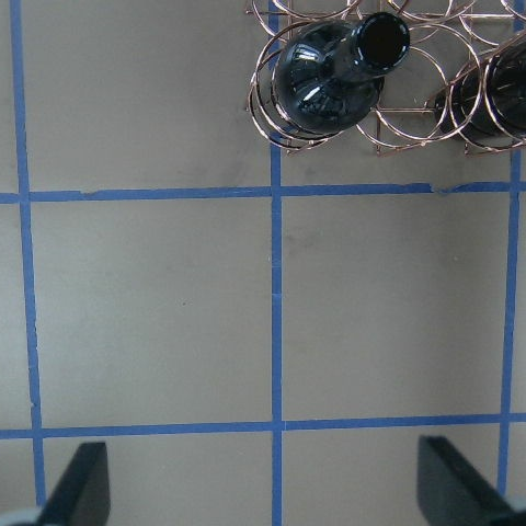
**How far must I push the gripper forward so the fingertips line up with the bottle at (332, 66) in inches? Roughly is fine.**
6 inches

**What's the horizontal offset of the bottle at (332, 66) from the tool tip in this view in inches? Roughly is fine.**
right: 2 inches

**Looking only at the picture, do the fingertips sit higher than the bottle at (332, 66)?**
no

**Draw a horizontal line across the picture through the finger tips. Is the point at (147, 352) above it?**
yes

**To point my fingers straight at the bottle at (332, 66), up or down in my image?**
up

